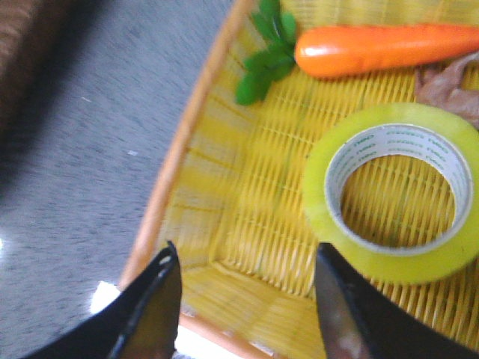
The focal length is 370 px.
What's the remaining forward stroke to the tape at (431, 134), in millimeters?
About 120 millimeters, forward only.

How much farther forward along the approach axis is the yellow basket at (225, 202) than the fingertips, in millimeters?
Still 166 millimeters.

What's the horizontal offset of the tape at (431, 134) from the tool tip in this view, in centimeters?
Something like 12 centimeters right.

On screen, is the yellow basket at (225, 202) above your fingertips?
Yes.

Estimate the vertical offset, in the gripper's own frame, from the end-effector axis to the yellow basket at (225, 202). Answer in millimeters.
It's 54 millimeters down.

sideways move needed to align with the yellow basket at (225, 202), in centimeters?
Maybe 1 centimeter left.

